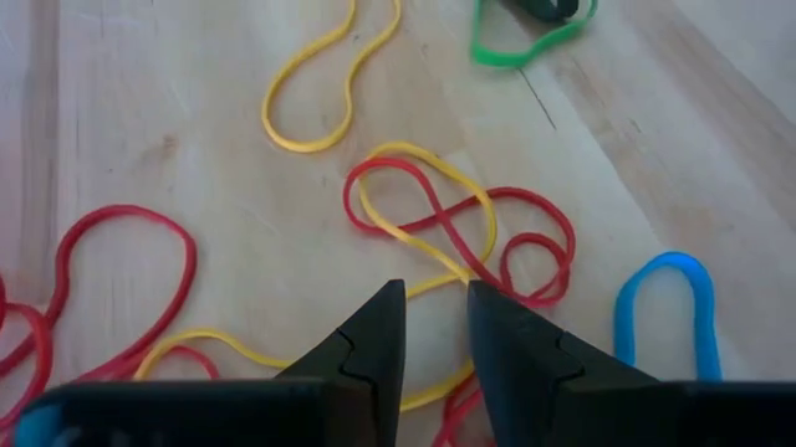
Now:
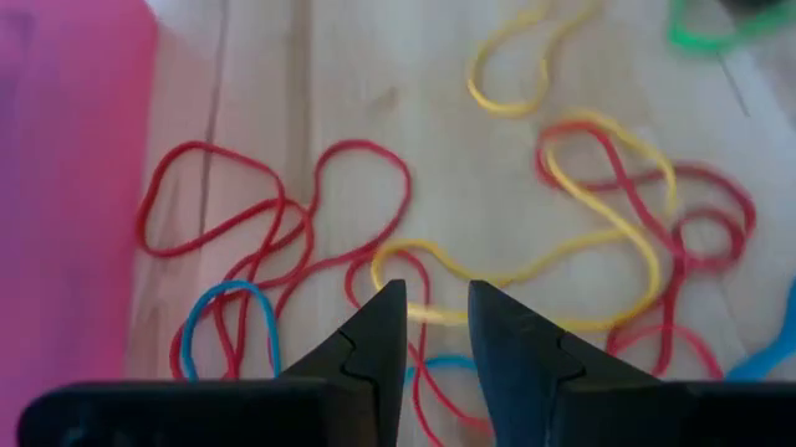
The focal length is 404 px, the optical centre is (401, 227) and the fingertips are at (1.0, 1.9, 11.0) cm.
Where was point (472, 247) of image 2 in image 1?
[274, 323]
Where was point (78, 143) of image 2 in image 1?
out of view
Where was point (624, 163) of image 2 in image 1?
[441, 195]
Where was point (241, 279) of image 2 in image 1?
out of view
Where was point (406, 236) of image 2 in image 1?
[188, 324]
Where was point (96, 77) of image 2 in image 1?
out of view
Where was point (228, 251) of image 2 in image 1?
out of view
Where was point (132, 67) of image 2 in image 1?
out of view
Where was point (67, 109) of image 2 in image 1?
out of view
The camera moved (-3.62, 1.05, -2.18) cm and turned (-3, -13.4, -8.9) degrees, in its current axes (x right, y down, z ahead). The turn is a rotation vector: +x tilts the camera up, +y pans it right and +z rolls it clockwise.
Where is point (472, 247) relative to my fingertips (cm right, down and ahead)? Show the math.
Same point in image 1: (274, 323)
Lens distortion: small
Corrected for the turn = (274, 323) rotated by (3, 13.4, 8.9) degrees = (362, 284)
Parallax in x = 362 - 472 = -110 px
Pixels from centre = 362 - 401 = -39 px
Depth = (focal length · move right - pixels from centre · move ahead) / parallax = (404 · (-3.62) - (-39) · (-2.18)) / (-110) = (-1462.48 - 85.02) / (-110) = -1547.5 / (-110) = 14.1 cm
Right of the camera = (x - centre x) · depth / focal length = (472 - 401) · 14.1 / 404 = 2.5 cm
Down from the camera = (y - centre y) · depth / focal length = (247 - 227) · 14.1 / 404 = 0.7 cm
From the fingertips = (right, down, depth) - fingertips = (2.5, 0.7, 14.1) - (1.0, 1.9, 11.0) = (1.5, -1.2, 3.1) cm
Would closing now pinch that exact spot? no
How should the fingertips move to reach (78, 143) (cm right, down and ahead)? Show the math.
Same point in image 1: out of view, so can't triangulate
Estimated depth ≈ 14.0 cm
Right of the camera = (x - centre x) · depth / focal length = (78 - 401) · 14.0 / 404 = -11.2 cm
Down from the camera = (y - centre y) · depth / focal length = (143 - 227) · 14.0 / 404 = -2.9 cm
From the fingertips = (right, down, depth) - fingertips = (-11.2, -2.9, 14.0) - (1.0, 1.9, 11.0) = (-12.2, -4.8, 3.0) cm
Would closing now pinch that exact spot? no
